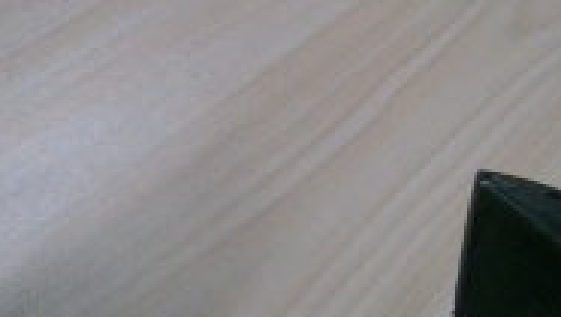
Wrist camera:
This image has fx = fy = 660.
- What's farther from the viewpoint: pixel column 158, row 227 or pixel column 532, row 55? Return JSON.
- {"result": "pixel column 532, row 55"}
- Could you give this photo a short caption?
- Close-up of a pale surface
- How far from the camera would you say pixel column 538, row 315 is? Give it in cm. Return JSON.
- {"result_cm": 8.7}
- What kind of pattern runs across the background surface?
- It has a streaky wood grain running diagonally.
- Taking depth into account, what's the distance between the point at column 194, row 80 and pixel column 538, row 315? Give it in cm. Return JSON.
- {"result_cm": 9.9}
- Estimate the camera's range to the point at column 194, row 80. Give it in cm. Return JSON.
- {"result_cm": 16.2}
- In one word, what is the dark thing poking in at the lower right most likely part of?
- Gripper
